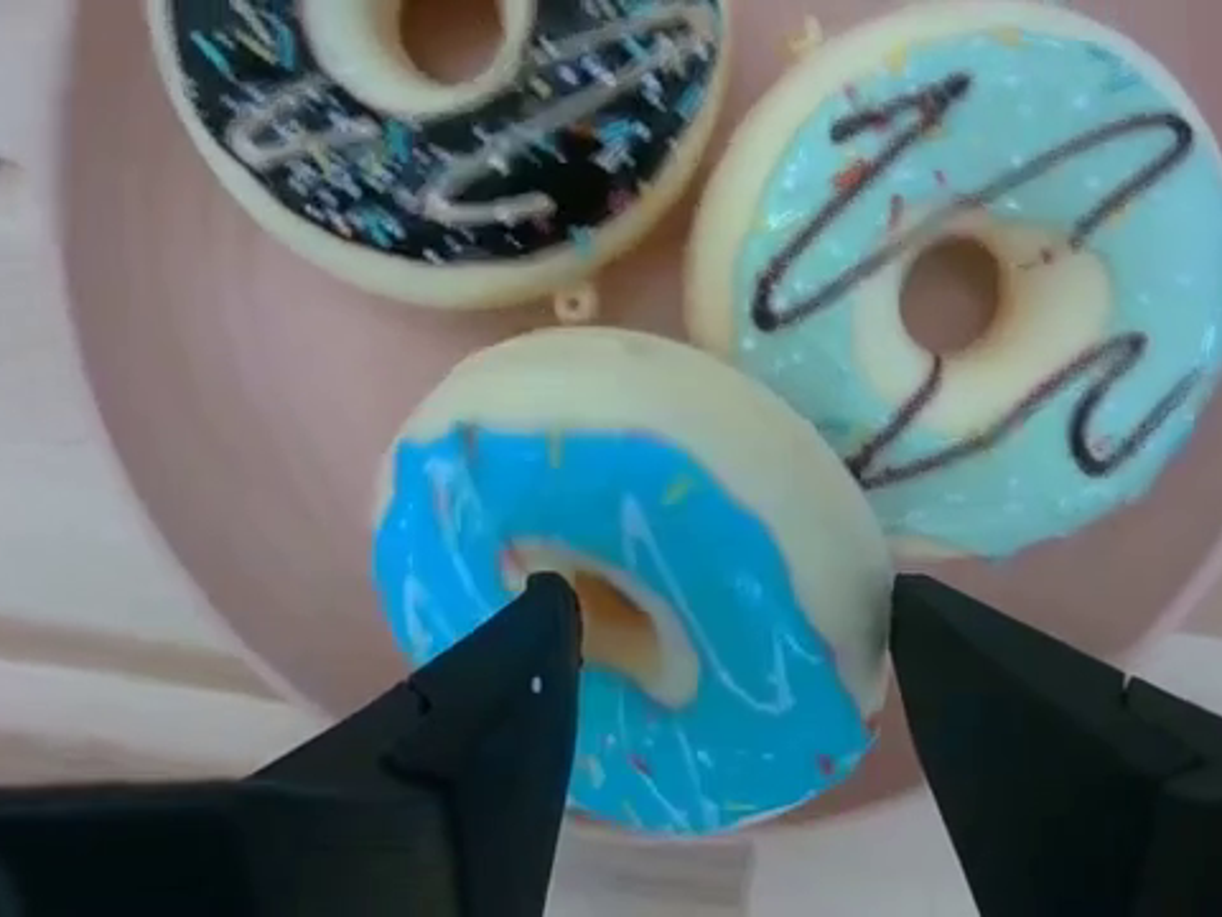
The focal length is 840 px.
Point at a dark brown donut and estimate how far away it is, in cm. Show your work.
Position in the image: (439, 128)
Opposite edges: (202, 155), (701, 155)
Apparent size = 701 − 202 = 499 px
Physical size ≈ 7.2 cm
Distance = focal length × physical size / apparent size = 840 × 7.2 / 499 = 12.1 cm
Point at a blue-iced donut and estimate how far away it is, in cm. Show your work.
Position in the image: (658, 599)
Opposite edges: (438, 388), (854, 763)
Apparent size = √((854 − 438)² + (763 − 388)²) = 560 px
Physical size ≈ 7.6 cm
Distance = focal length × physical size / apparent size = 840 × 7.6 / 560 = 11.4 cm
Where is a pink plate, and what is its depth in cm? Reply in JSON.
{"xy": [222, 436], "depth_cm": 14.2}
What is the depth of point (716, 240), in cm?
11.9
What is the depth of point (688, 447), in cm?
10.3
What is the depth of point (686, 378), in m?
0.11
